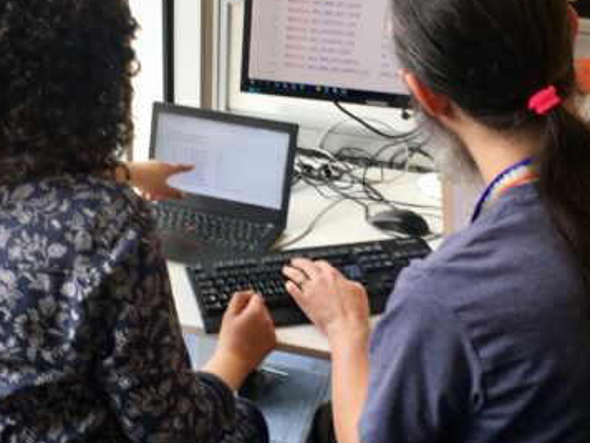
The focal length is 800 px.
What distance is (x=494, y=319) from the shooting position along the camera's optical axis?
780mm

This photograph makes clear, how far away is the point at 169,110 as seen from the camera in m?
1.51

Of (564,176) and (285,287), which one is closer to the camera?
(564,176)

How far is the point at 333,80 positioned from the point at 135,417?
0.97 metres

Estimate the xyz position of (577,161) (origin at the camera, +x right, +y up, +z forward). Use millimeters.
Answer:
(293, 62, 833)

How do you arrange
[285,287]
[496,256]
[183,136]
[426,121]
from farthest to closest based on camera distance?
[183,136]
[285,287]
[426,121]
[496,256]

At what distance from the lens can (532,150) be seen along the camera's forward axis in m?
0.89

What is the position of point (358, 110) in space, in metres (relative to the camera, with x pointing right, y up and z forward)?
(0.15, 0.27, 1.93)

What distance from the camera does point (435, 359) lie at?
82 cm

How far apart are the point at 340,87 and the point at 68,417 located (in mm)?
994

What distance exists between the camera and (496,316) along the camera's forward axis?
0.78m

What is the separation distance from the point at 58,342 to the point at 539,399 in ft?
1.61

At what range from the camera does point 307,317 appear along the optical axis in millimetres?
1248

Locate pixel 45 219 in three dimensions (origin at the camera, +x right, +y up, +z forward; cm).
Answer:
(-25, 0, 82)

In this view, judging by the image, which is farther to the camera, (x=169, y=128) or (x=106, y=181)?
(x=169, y=128)

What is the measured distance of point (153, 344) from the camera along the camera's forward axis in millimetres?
864

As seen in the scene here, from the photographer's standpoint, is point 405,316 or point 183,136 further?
point 183,136

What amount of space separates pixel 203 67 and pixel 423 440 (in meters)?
1.72

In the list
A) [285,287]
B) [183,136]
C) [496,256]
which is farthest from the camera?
[183,136]

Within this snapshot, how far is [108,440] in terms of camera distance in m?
0.93

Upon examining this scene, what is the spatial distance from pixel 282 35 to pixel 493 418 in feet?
3.40

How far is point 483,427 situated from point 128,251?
1.36 ft

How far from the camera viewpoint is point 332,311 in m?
1.19
